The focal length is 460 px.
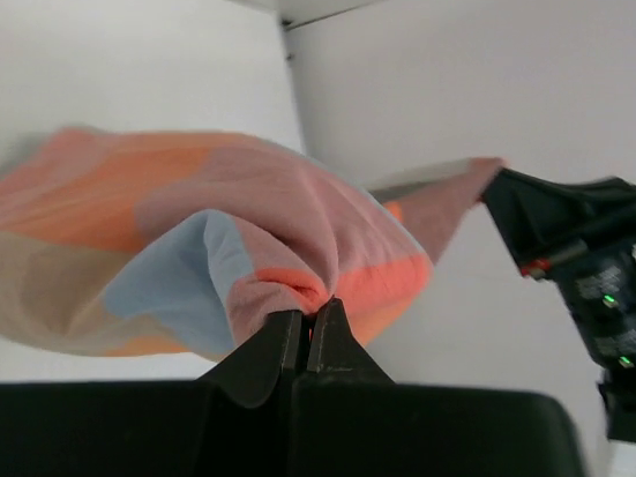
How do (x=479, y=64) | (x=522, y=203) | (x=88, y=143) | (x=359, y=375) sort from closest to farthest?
(x=359, y=375)
(x=522, y=203)
(x=88, y=143)
(x=479, y=64)

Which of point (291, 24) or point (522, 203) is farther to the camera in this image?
point (291, 24)

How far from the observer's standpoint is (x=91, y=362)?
41.8 centimetres

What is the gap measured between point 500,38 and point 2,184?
687mm

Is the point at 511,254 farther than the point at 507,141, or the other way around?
the point at 507,141

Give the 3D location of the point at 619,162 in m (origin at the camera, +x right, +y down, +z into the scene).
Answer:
(0.452, -0.114, 0.668)

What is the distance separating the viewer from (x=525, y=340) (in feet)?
2.601

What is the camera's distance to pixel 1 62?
37.7 centimetres

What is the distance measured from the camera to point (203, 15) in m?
0.606

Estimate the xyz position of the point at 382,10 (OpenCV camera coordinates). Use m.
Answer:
(0.110, -0.385, 0.775)

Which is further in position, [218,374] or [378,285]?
[378,285]

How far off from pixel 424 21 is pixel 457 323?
0.533 meters

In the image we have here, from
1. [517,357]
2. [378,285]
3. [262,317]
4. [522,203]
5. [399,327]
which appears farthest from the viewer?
[399,327]

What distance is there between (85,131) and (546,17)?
2.120 ft

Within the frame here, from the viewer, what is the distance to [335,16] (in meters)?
0.812

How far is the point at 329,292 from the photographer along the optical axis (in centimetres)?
14.4

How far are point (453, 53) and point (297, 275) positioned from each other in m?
0.718

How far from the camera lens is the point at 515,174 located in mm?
344

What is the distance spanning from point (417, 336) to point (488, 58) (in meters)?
0.513

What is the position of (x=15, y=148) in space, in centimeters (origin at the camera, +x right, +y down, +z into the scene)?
(-24.8, -7.4, 37.7)

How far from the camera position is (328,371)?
0.271 ft

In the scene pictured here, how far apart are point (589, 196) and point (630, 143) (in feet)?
1.412

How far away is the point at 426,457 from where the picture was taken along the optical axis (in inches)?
1.19
